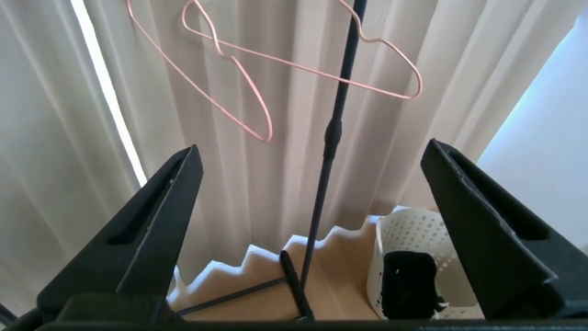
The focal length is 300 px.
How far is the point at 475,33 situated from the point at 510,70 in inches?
12.21

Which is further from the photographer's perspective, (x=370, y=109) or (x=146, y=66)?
(x=370, y=109)

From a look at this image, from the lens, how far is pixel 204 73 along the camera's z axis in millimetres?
646

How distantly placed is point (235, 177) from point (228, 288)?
1.743ft

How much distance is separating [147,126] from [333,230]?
3.227 ft

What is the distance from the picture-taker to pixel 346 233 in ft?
4.657

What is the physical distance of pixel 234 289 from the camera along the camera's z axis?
1.186 metres

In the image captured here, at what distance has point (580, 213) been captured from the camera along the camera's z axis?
41.30 inches

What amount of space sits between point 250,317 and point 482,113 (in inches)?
46.91

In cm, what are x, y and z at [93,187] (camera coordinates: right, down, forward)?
(-51.3, 5.9, 78.1)

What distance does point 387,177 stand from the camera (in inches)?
48.59

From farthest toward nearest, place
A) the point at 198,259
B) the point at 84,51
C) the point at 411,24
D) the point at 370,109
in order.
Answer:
the point at 198,259 → the point at 370,109 → the point at 411,24 → the point at 84,51

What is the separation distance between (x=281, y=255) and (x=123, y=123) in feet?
2.792

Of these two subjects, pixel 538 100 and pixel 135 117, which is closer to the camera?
pixel 135 117

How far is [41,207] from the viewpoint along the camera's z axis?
72.7cm

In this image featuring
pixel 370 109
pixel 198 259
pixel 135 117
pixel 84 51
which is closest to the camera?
pixel 84 51

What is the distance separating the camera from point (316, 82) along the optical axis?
32.95 inches

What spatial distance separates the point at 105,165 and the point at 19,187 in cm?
18.0

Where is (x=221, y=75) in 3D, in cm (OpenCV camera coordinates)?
(-15.5, -20.1, 68.4)

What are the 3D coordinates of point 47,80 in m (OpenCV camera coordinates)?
(-0.470, -0.162, 0.581)

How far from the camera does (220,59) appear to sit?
2.158ft

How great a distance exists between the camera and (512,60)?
1.028m
